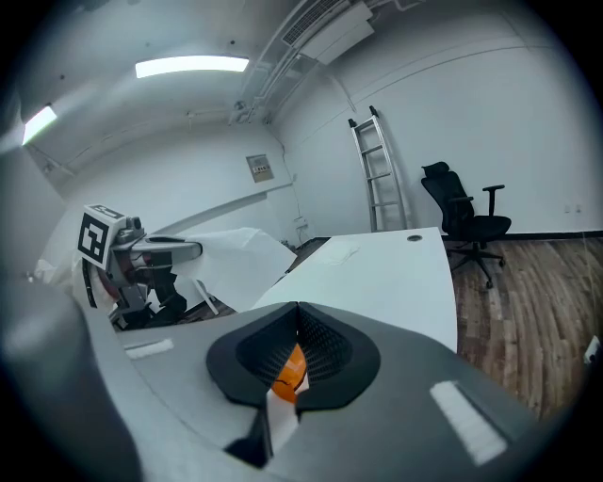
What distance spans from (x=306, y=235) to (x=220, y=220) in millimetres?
1680

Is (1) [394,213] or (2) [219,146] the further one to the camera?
(2) [219,146]

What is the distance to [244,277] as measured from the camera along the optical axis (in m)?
0.228

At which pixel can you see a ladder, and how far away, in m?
[382,174], 1.430 m

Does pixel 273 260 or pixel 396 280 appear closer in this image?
pixel 273 260

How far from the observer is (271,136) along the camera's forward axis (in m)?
2.468

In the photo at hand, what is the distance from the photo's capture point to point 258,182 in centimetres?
237.6

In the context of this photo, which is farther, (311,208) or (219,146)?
(311,208)

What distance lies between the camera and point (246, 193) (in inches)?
88.76

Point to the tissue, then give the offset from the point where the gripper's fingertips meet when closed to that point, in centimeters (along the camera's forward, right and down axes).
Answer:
[240, 249], offset (10.7, -9.3, -3.2)

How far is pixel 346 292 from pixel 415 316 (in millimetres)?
200

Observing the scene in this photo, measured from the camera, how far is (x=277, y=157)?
2.570 metres

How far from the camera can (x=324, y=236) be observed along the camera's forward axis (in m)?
2.843

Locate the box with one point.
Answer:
(289, 368)

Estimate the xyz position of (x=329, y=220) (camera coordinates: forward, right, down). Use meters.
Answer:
(2.564, 0.463, -0.289)

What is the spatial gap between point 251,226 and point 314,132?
6.137 ft

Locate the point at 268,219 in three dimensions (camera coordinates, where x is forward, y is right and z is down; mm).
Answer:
(2562, -642, -308)

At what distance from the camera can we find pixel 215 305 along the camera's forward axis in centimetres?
190.4

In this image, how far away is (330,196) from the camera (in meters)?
2.315

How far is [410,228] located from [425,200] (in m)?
0.418
